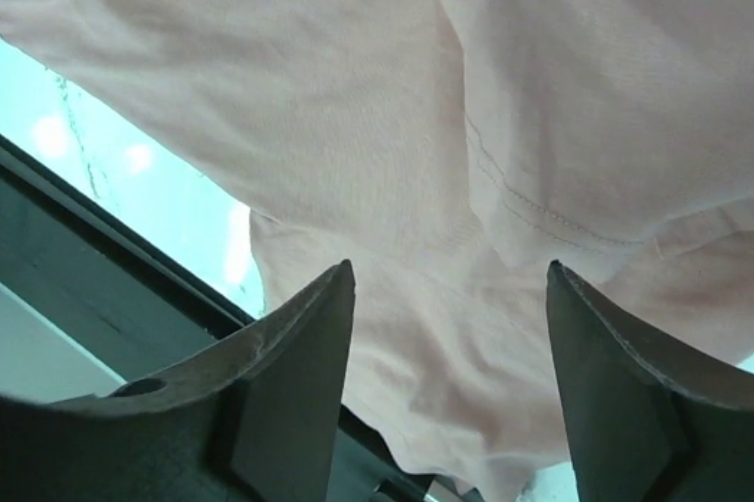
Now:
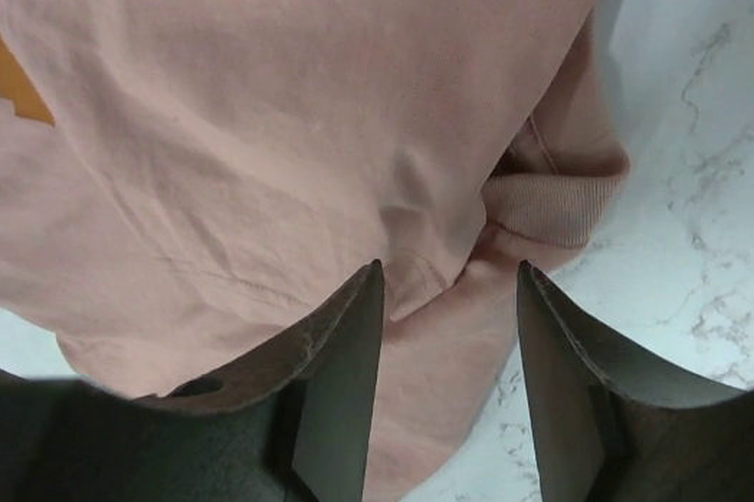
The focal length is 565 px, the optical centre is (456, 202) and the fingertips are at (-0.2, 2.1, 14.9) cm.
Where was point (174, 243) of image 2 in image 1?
[500, 143]
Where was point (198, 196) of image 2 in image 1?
[564, 103]
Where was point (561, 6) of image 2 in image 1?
out of view
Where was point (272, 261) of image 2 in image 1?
[612, 200]
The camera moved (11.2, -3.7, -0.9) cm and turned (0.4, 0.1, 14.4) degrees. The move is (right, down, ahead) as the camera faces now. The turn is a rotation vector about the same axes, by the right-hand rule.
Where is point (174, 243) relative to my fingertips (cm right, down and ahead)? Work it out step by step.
In image 1: (500, 143)
Lens distortion: small
Corrected for the turn = (500, 143) rotated by (-0.4, -0.1, -14.4) degrees = (483, 138)
Parallax in x = 483 - 174 = 309 px
Pixels from centre = 483 - 456 = 27 px
Depth = (focal length × move right - pixels from centre × move ahead) / parallax = (565 × 11.2 - 27 × (-0.9)) / 309 = (6328 - (-24.3)) / 309 = 6352.3 / 309 = 20.6 cm
Right of the camera = (x - centre x) × depth / focal length = (174 - 456) × 20.6 / 565 = -10.3 cm
Down from the camera = (y - centre y) × depth / focal length = (243 - 202) × 20.6 / 565 = 1.5 cm
From the fingertips = (right, down, depth) - fingertips = (-10.3, 1.5, 20.6) - (-0.2, 2.1, 14.9) = (-10.1, -0.6, 5.7) cm
Between the fingers? no
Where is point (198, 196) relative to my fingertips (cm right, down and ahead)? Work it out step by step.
In image 1: (564, 103)
Lens distortion: small
Corrected for the turn = (564, 103) rotated by (-0.4, -0.1, -14.4) degrees = (535, 83)
Parallax in x = 535 - 198 = 337 px
Pixels from centre = 535 - 456 = 79 px
Depth = (focal length × move right - pixels from centre × move ahead) / parallax = (565 × 11.2 - 79 × (-0.9)) / 337 = (6328 - (-71.1)) / 337 = 6399.1 / 337 = 19.0 cm
Right of the camera = (x - centre x) × depth / focal length = (198 - 456) × 19.0 / 565 = -8.7 cm
Down from the camera = (y - centre y) × depth / focal length = (196 - 202) × 19.0 / 565 = -0.2 cm
From the fingertips = (right, down, depth) - fingertips = (-8.7, -0.2, 19.0) - (-0.2, 2.1, 14.9) = (-8.5, -2.3, 4.1) cm
Between the fingers? no
